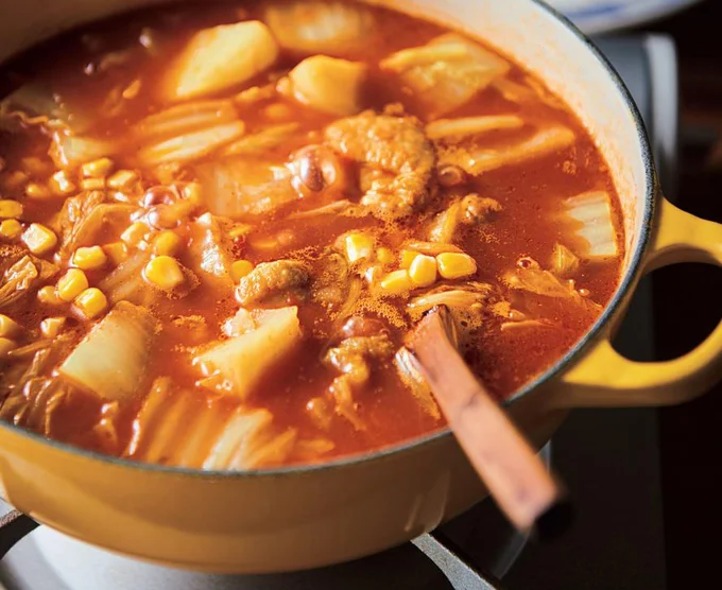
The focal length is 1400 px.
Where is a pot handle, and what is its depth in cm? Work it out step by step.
Position in the image: (656, 376)
Opposite edges: (618, 405), (709, 221)
Size in the image = √((709 − 618)² + (405 − 221)²) = 205 px
True size ≈ 5.8 cm
Depth = focal length × true size ÷ size in the image = 1400 × 5.8 ÷ 205 = 39.6 cm
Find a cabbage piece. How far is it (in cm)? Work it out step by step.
Position in the image: (508, 153)
Opposite edges: (440, 165), (574, 138)
Size in the image = √((574 − 440)² + (165 − 138)²) = 137 px
True size ≈ 5.0 cm
Depth = focal length × true size ÷ size in the image = 1400 × 5.0 ÷ 137 = 51.1 cm
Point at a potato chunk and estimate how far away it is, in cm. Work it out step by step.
Position in the image: (220, 59)
Opposite edges: (160, 90), (272, 35)
Size in the image = √((272 − 160)² + (90 − 35)²) = 125 px
True size ≈ 4.8 cm
Depth = focal length × true size ÷ size in the image = 1400 × 4.8 ÷ 125 = 53.8 cm
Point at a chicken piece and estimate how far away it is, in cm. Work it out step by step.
Position in the image: (388, 159)
Opposite edges: (355, 117), (422, 205)
Size in the image = √((422 − 355)² + (205 − 117)²) = 111 px
True size ≈ 4.0 cm
Depth = focal length × true size ÷ size in the image = 1400 × 4.0 ÷ 111 = 50.5 cm
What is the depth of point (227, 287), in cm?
46.3
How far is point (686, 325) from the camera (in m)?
0.620
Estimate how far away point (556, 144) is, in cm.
51.5
